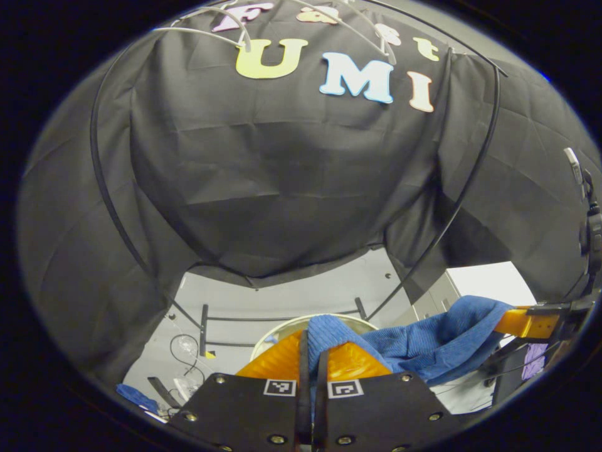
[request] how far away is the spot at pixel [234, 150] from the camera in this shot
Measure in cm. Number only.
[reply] 75.7
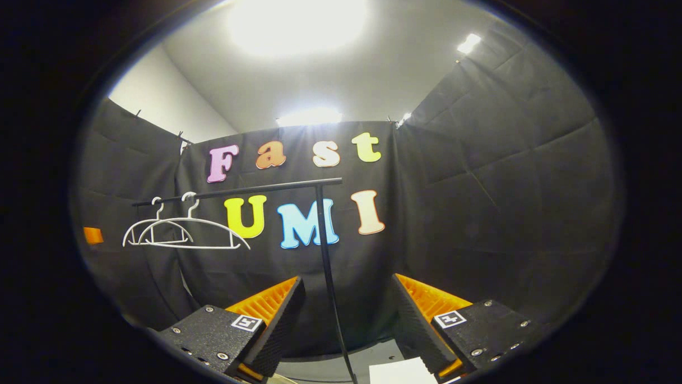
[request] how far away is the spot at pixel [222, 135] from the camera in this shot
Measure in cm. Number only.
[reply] 252.7
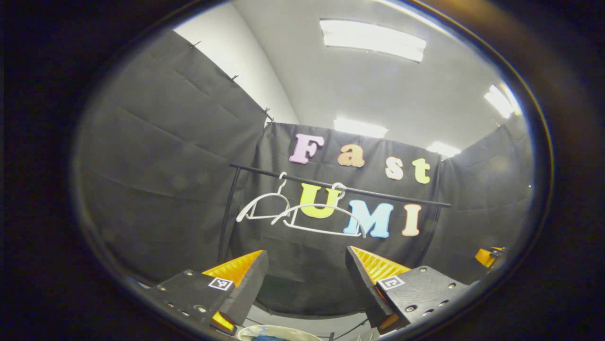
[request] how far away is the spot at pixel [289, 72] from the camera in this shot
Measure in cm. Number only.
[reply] 198.6
